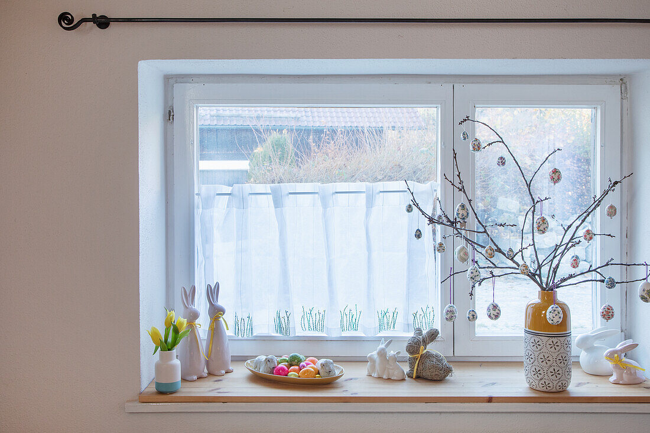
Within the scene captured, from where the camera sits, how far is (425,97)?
5.57ft

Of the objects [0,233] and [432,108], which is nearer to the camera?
[0,233]

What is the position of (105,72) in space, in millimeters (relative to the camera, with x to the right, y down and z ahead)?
(-667, -436, 1449)

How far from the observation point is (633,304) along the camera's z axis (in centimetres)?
167

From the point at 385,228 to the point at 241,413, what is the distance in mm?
772

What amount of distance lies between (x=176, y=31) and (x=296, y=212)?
2.29ft

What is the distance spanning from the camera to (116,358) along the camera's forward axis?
146cm

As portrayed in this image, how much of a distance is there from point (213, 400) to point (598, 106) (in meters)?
1.64

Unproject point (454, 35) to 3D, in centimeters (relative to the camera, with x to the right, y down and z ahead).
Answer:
(40, -55, 146)

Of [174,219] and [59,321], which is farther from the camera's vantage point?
[174,219]

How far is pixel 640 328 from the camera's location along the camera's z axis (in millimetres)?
1632

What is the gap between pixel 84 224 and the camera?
1.46 meters

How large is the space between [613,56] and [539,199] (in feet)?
1.59

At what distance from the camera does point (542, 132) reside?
1.71 meters

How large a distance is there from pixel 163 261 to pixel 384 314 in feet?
2.65

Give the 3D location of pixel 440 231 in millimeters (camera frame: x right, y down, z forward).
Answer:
(413, 55, 1706)

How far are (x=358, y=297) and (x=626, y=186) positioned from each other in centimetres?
103

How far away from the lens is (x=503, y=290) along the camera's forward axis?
1.71 meters

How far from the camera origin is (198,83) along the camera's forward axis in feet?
5.57

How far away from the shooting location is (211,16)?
1.46 meters

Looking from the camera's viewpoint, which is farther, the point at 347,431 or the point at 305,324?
the point at 305,324
